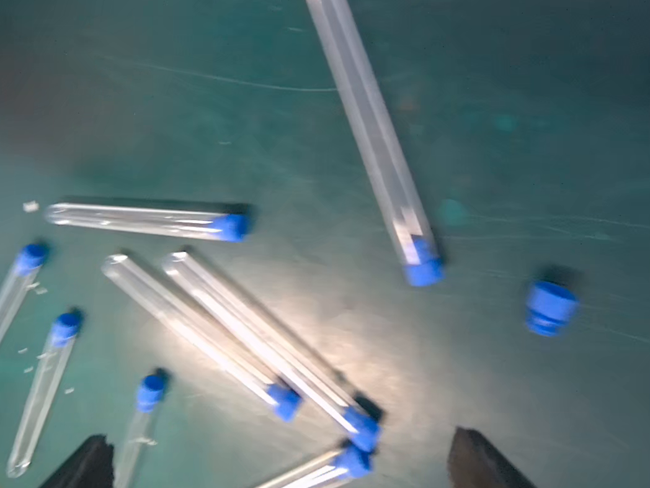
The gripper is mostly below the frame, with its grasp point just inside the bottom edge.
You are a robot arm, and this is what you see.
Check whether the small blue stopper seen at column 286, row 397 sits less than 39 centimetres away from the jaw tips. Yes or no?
yes

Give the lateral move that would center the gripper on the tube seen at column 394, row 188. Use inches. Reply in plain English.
I need to move sideways to line up with the tube seen at column 394, row 188, and the move is 2.4 inches right.

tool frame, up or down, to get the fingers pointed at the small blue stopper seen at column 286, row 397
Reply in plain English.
In the tool frame, pointing straight at the small blue stopper seen at column 286, row 397 requires the gripper to move down.

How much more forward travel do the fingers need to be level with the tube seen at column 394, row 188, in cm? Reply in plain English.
The forward offset of the tube seen at column 394, row 188 from the gripper's fingertips along the approach axis is 14.0 centimetres.

